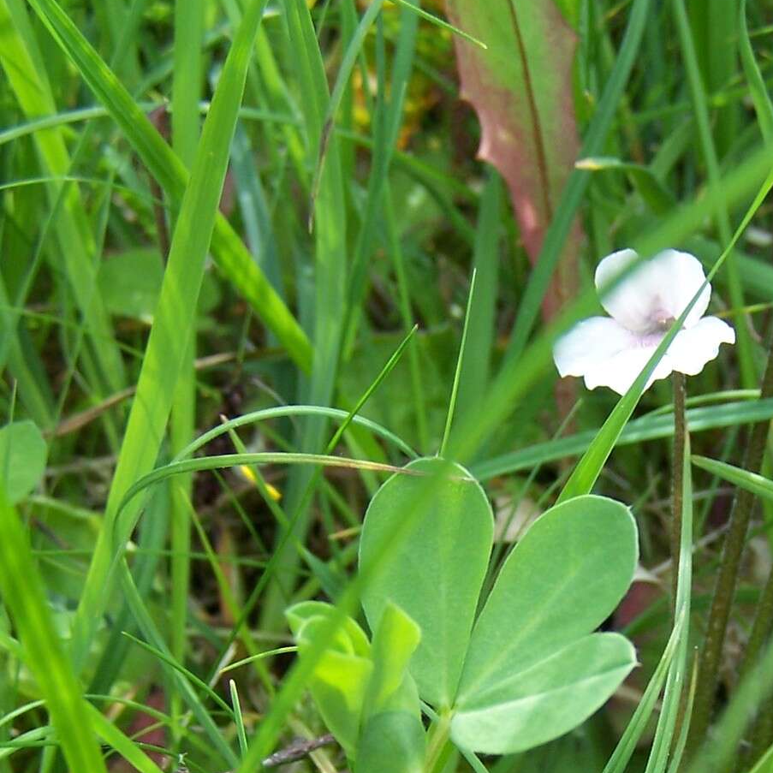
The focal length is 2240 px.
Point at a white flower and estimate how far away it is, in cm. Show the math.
Location: (644, 324)
Edges: (558, 372), (709, 285)
Size in pixels = √((709 − 558)² + (372 − 285)²) = 174 px
Physical size ≈ 1.8 cm
Distance from the camera = focal length × physical size ÷ size in pixels = 2240 × 1.8 ÷ 174 = 23.2 cm
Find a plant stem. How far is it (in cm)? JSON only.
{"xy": [770, 388], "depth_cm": 24.0}
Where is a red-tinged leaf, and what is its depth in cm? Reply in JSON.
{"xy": [518, 80], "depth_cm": 27.7}
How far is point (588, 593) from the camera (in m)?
0.192
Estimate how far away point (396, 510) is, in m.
0.190
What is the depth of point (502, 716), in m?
0.192
